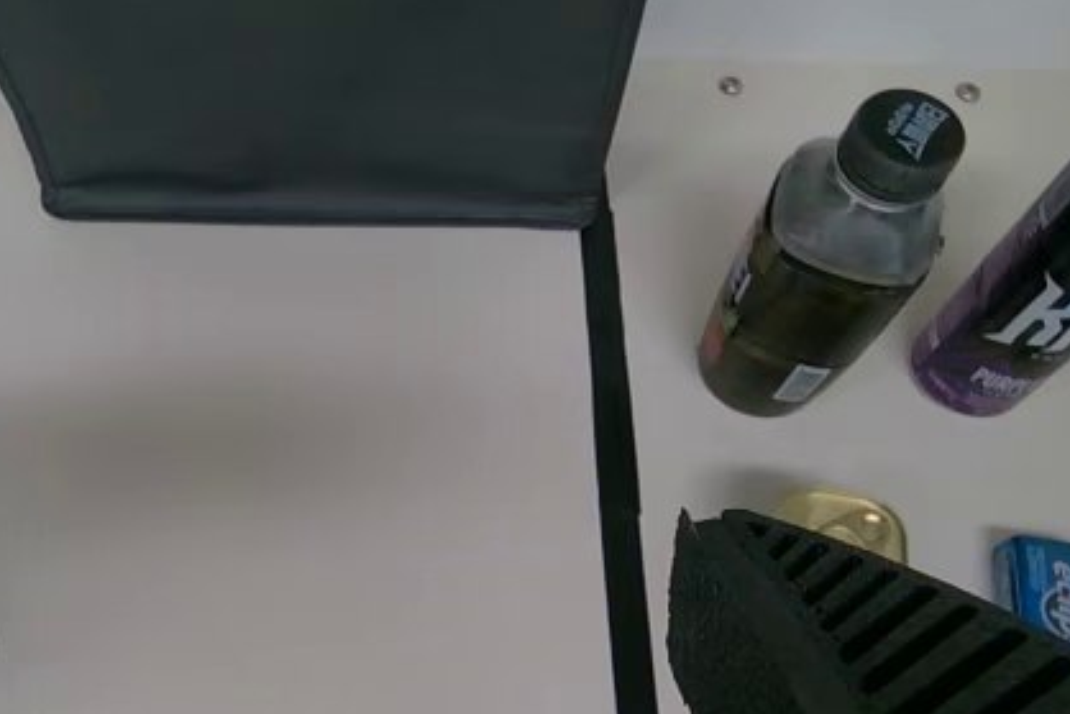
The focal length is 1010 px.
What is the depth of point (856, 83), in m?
0.596
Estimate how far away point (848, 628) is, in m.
0.090
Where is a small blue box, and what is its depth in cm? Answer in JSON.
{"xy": [1048, 579], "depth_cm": 43.3}
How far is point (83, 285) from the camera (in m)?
0.526
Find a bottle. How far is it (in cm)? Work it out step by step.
Pixel: (843, 241)
Endpoints: (757, 215), (913, 293)
Size in the image = √((913 − 757)² + (293 − 215)²) = 174 px
True size ≈ 6.8 cm
Depth = focal length × true size / size in the image = 1010 × 6.8 / 174 = 39.5 cm
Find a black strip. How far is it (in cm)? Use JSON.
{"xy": [610, 451], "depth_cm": 49.0}
